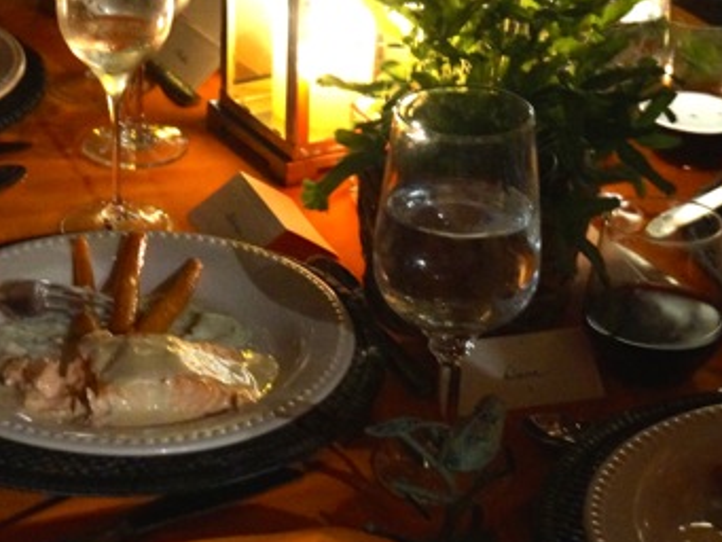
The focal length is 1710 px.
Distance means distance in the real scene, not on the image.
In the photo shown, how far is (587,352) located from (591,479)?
0.18 meters

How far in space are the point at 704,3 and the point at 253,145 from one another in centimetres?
55

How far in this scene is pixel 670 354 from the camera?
48.6 inches

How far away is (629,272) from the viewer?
4.13 ft

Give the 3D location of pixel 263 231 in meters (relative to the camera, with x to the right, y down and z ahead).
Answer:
(-0.08, -0.03, 1.40)

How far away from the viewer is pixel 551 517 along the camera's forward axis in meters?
1.07

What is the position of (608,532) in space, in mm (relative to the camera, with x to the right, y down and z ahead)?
(148, 156, 1037)

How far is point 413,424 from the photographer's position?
3.46 feet

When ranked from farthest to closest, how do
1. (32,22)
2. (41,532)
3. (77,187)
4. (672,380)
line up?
1. (32,22)
2. (77,187)
3. (672,380)
4. (41,532)

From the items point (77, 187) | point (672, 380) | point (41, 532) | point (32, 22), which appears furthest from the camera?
point (32, 22)

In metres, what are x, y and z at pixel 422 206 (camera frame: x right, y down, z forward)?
(0.04, -0.04, 1.05)

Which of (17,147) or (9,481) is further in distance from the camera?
(17,147)

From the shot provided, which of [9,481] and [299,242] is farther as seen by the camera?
[299,242]

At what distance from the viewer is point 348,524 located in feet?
3.61

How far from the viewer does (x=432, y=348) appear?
1127mm

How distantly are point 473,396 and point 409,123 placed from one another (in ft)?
0.77

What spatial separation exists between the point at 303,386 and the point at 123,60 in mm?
401

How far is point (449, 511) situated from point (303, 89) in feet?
1.93

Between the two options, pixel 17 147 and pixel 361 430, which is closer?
pixel 361 430

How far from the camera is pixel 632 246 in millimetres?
1255

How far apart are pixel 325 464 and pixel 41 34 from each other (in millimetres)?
886

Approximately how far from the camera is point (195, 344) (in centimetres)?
125

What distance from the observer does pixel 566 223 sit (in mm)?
1237
